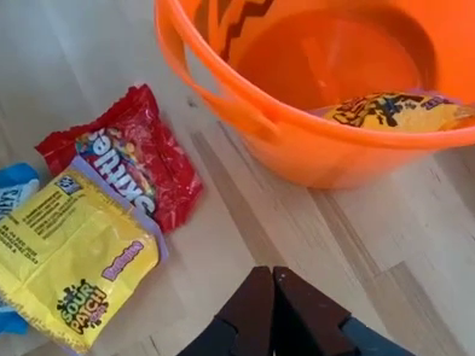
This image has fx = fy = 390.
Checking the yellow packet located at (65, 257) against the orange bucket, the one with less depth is the yellow packet.
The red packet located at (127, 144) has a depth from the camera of 0.211 m.
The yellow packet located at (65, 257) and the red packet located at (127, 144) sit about 0.067 m from each other.
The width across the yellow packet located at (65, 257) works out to 0.072 m.
